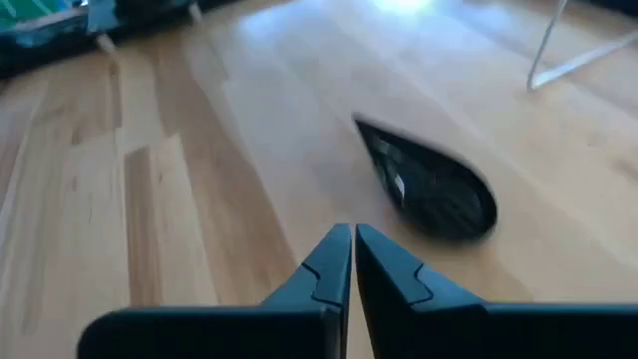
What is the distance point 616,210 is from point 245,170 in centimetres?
21.0

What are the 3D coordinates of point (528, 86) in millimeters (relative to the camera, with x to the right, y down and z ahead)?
(145, -67, 230)

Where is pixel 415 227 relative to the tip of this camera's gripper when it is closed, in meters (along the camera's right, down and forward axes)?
(0.037, 0.007, 0.064)

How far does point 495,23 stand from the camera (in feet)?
0.948

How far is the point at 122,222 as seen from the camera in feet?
0.677

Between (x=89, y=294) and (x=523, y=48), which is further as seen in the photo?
(x=523, y=48)

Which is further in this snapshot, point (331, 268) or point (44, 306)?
point (44, 306)

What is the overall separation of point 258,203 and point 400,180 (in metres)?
0.086

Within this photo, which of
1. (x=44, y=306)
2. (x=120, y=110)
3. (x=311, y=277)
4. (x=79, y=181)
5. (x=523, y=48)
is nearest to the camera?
(x=311, y=277)

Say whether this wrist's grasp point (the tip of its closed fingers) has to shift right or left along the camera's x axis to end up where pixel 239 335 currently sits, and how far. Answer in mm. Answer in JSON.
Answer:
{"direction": "left", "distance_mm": 20}

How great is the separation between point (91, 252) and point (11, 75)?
316 millimetres

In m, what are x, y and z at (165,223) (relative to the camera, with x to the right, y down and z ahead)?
(-0.099, 0.027, 0.201)

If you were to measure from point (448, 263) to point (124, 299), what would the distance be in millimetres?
170

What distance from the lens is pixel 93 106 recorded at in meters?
0.302

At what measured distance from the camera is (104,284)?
0.589ft

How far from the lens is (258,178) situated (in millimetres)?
213

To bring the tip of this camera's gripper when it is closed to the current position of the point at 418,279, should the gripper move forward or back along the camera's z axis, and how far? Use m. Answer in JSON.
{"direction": "back", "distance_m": 0.042}

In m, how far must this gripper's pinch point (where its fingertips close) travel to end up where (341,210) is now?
0.079

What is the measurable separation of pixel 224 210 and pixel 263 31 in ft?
0.750

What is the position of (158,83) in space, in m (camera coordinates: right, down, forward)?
(-0.161, -0.093, 0.311)

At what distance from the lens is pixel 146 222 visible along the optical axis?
0.667ft

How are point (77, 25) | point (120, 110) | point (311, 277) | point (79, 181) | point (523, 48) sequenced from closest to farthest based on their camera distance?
point (311, 277), point (79, 181), point (523, 48), point (120, 110), point (77, 25)

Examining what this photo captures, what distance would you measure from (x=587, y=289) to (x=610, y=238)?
0.104ft

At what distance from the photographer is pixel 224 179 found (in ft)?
0.712

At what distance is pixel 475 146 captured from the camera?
0.203 metres

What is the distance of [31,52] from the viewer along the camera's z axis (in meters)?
0.357

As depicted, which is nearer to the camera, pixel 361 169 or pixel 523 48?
pixel 361 169
